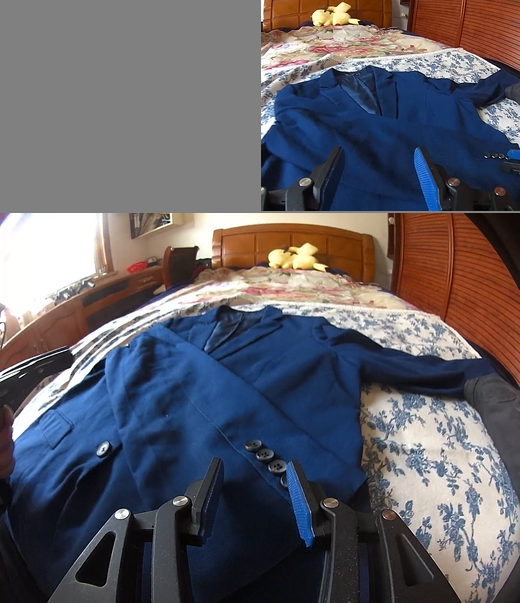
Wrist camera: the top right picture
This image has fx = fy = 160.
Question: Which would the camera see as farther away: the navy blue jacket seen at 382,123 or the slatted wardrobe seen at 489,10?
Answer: the slatted wardrobe

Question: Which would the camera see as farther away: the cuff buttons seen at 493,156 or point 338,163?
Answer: the cuff buttons seen at 493,156

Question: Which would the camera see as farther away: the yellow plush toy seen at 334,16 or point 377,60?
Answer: the yellow plush toy seen at 334,16

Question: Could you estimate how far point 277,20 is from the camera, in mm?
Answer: 1216 mm

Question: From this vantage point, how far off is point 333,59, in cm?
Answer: 59.0 cm

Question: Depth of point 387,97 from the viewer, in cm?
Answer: 39.6 cm

